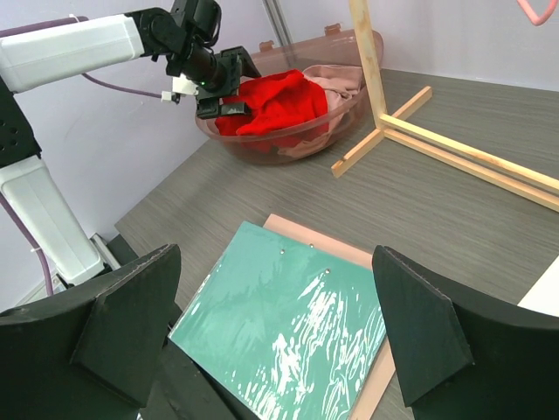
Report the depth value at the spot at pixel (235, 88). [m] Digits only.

0.612

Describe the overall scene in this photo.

A robot arm with a black gripper reaches into a translucent pinkish tub holding red and pale pink fabric. In the foreground, a shiny green sheet lies on a flat board between two dark gripper fingers. A light wooden frame stands on the grey wood-look floor, with pale walls behind.

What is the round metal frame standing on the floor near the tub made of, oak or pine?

It's a straight-barred wooden frame, not round metal.

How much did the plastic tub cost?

The photo doesn't show the tub's price, so I can't tell.

